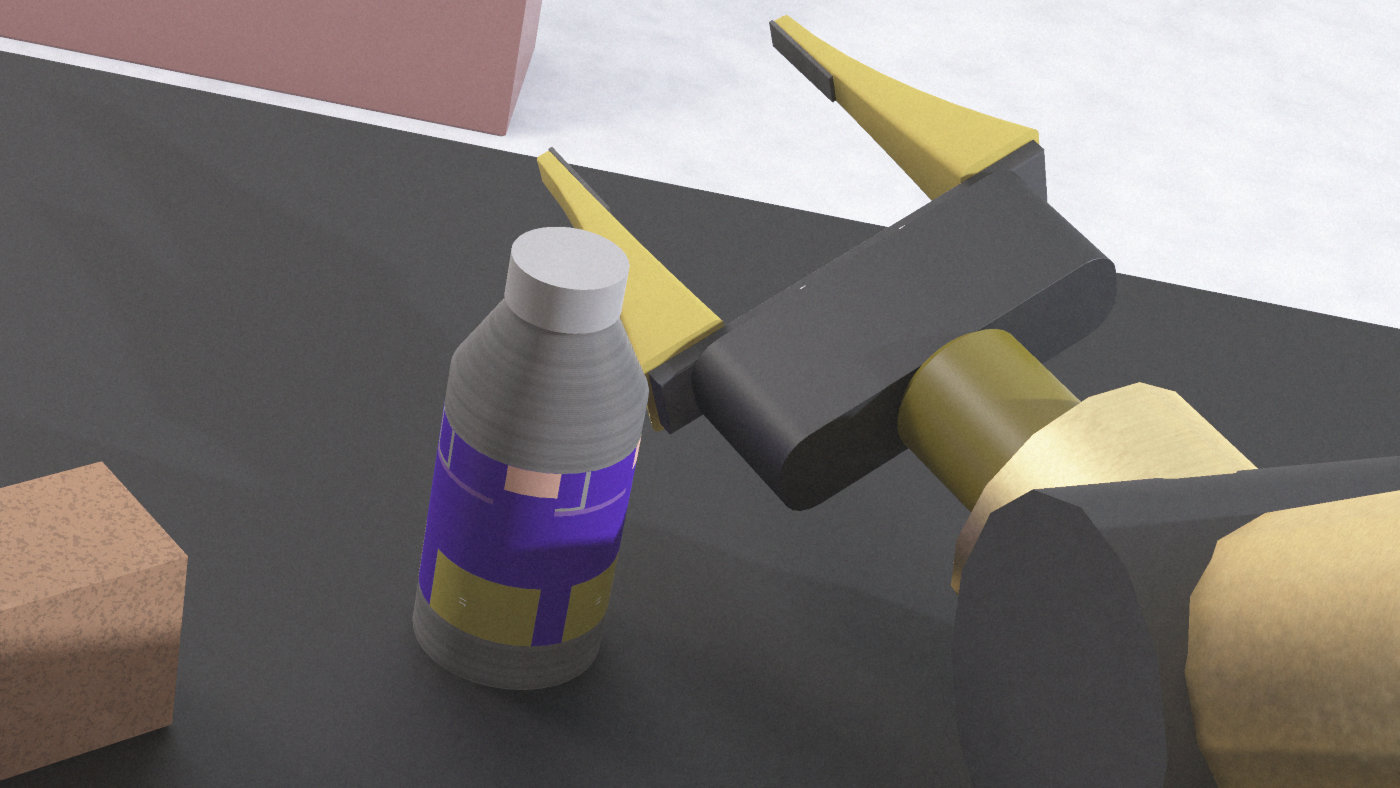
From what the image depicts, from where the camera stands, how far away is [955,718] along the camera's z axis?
31.69 inches

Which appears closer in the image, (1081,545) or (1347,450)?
(1081,545)

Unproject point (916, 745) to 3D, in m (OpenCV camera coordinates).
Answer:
(0.058, 0.095, 0.792)

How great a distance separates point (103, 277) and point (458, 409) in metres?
0.212

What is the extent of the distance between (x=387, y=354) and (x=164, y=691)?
19.3 centimetres

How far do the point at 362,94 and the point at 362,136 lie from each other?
1.387 metres

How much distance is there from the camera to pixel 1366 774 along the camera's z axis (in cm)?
59.1

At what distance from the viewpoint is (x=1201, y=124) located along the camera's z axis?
2641mm

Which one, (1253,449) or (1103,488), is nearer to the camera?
(1103,488)

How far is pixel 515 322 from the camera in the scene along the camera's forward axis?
0.739 metres

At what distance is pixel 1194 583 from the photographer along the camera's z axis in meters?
0.680

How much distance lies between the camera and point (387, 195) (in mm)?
988

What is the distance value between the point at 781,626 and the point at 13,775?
0.721 feet

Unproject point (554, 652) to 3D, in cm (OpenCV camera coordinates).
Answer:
(-3.9, 6.8, 78.0)

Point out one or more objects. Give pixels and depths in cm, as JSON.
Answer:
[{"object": "bottle", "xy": [533, 470], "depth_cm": 74.4}]

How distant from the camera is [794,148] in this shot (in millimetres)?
2470

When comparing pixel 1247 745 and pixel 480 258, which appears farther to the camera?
pixel 480 258

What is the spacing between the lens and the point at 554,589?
0.766 m
